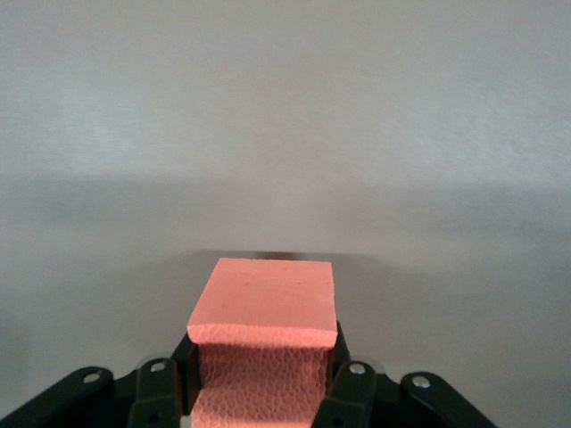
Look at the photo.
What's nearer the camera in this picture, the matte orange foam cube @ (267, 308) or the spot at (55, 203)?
the matte orange foam cube @ (267, 308)
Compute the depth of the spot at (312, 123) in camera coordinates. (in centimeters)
21.2 cm
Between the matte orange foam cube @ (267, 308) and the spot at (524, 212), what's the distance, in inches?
7.2 in
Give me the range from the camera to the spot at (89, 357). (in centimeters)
23.8 cm
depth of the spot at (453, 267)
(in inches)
8.8 in
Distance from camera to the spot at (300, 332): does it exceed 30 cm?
no
